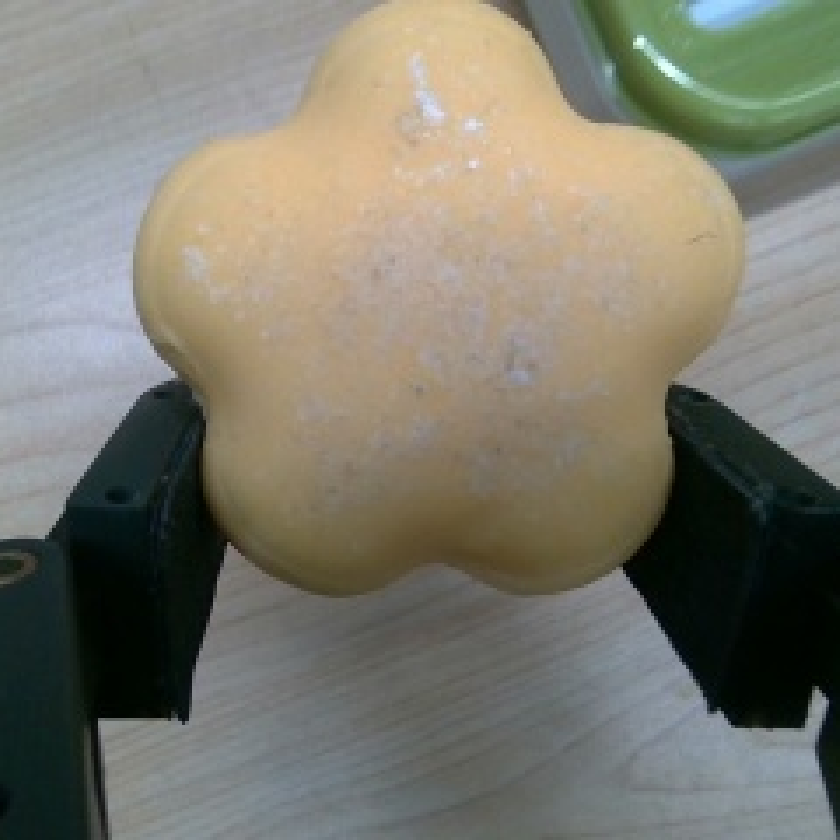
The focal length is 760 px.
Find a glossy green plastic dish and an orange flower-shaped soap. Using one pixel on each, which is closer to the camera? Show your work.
Glossy green plastic dish: pixel (754, 71), depth ≈ 11.1 cm
Orange flower-shaped soap: pixel (442, 260), depth ≈ 7.5 cm
Comparison: 7.5 < 11.1
Answer: orange flower-shaped soap
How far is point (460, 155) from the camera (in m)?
0.075
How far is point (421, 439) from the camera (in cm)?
7.6
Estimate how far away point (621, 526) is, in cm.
8.1
